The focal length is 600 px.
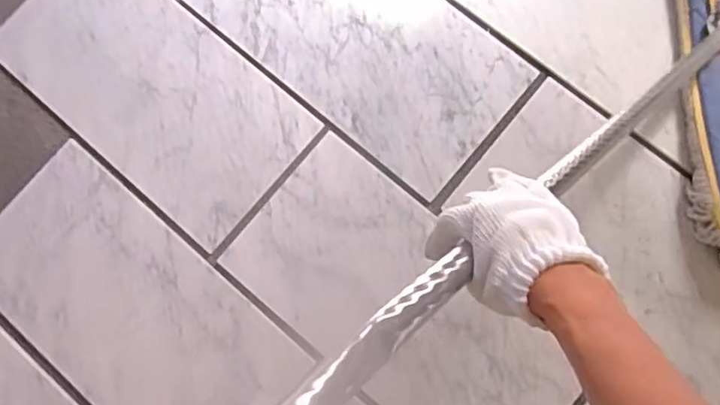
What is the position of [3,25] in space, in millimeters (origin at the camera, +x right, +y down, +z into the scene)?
(-680, -336, 1161)

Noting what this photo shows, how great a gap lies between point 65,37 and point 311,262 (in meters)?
0.637

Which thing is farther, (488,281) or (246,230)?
(246,230)

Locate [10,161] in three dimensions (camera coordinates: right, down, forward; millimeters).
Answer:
(-652, -75, 1134)

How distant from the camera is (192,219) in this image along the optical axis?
1.074 metres

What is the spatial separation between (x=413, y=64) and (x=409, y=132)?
129 mm

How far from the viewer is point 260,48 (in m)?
1.120

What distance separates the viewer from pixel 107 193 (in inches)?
42.81

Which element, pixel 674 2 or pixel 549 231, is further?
pixel 674 2

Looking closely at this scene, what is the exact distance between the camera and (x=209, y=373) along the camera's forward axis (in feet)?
3.364

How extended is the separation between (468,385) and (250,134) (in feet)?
1.892

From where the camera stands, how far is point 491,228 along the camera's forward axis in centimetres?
41.7

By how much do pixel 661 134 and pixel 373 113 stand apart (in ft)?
1.644

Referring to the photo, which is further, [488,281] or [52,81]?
[52,81]

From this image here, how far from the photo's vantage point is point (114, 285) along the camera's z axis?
3.490 ft

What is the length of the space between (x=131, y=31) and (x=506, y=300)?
98.9 cm

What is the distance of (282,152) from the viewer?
108.1 centimetres

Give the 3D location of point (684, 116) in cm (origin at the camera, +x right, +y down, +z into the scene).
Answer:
(55.2, -14.5, 101.9)

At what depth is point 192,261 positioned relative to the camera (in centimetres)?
105.7

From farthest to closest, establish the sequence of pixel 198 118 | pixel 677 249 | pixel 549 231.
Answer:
1. pixel 198 118
2. pixel 677 249
3. pixel 549 231

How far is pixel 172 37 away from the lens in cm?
113.3

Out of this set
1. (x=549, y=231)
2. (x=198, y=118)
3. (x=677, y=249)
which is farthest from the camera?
(x=198, y=118)

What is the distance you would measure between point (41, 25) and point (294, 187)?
1.929 ft
